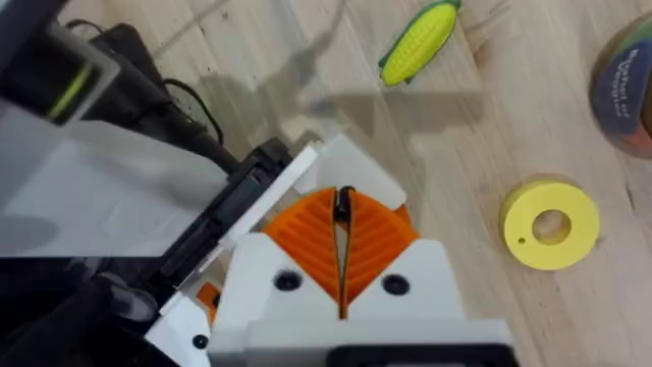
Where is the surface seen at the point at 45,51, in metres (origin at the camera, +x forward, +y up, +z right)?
(0.088, 0.030, -0.067)

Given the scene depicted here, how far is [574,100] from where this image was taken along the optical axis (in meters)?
0.350

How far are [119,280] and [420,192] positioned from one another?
1062 millimetres

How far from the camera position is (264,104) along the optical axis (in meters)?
0.378

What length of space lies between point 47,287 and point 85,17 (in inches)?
40.25

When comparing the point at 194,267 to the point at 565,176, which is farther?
the point at 565,176

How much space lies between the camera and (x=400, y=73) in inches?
13.29

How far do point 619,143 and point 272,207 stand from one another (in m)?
0.348

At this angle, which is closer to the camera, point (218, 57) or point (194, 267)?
point (194, 267)

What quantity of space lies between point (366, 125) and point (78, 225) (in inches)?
10.76

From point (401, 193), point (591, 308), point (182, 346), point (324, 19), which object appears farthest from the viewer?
point (591, 308)

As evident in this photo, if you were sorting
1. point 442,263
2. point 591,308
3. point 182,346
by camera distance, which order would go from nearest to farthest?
1. point 442,263
2. point 182,346
3. point 591,308

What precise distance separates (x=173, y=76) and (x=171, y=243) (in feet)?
0.800

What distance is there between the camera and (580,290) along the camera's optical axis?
386mm

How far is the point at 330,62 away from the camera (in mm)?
364

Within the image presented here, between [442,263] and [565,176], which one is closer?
[442,263]

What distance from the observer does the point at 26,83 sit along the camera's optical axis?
0.088 meters

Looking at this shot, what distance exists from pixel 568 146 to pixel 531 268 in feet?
0.425

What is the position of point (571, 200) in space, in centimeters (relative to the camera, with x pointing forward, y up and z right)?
(35.4, -2.1, 23.0)

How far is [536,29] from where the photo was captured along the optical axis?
0.342 m

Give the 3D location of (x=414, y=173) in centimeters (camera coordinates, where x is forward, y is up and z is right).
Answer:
(37.8, 0.4, 8.6)

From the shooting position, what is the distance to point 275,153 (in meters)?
0.202

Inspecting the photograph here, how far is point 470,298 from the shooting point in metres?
0.398
